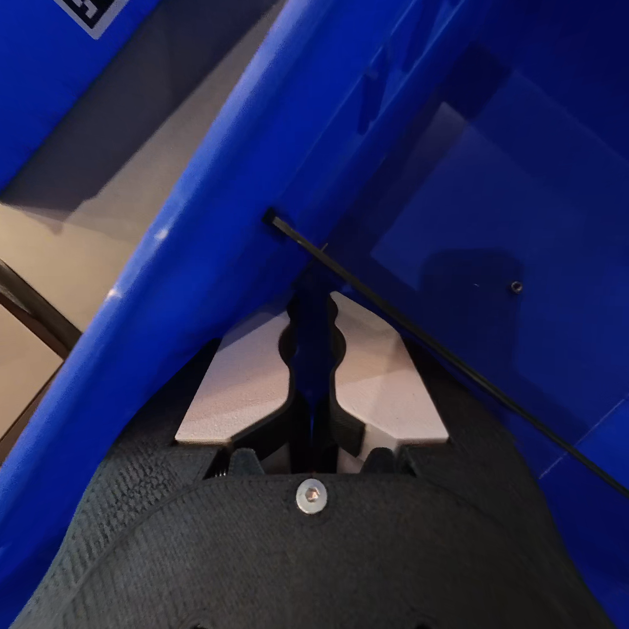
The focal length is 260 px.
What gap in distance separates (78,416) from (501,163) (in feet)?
0.635

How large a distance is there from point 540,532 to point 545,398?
134mm

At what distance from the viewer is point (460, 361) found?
0.082m

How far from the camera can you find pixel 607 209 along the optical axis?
0.133 m

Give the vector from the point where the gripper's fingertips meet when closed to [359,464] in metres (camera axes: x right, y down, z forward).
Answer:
(0.026, 0.092, 0.002)

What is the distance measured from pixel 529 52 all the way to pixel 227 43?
14.6cm

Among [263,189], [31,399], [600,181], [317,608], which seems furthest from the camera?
[31,399]

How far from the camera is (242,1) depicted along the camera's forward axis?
0.438ft

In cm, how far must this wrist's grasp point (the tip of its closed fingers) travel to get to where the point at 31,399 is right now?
19.7

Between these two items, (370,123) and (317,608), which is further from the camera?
(370,123)

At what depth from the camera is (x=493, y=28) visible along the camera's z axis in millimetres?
123

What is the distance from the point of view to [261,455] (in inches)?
2.81

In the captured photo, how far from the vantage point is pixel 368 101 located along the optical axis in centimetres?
7.4

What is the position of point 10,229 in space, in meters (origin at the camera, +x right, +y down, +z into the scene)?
(-0.181, -0.051, 0.157)

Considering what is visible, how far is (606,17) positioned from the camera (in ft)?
0.332

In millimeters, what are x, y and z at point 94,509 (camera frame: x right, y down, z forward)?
(-43, 38, 51)

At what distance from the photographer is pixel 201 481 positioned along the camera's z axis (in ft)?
0.171

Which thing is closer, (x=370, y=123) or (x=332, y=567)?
(x=332, y=567)

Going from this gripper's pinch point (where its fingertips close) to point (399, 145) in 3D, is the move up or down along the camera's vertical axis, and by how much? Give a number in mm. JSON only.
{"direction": "up", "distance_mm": 78}

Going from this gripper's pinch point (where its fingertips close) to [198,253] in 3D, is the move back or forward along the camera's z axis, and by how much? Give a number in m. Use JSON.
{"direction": "back", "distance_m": 0.086}

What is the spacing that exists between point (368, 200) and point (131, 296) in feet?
0.408

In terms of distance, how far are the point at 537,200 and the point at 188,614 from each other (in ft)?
0.632

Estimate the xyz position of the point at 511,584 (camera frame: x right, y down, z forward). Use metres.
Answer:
(0.029, 0.040, 0.039)

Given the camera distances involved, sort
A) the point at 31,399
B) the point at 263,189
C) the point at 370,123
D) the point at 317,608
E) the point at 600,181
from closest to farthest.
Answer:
1. the point at 317,608
2. the point at 263,189
3. the point at 370,123
4. the point at 600,181
5. the point at 31,399

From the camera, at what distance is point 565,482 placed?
143 millimetres

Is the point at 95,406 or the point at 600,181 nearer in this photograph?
the point at 95,406

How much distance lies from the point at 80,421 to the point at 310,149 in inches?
3.34
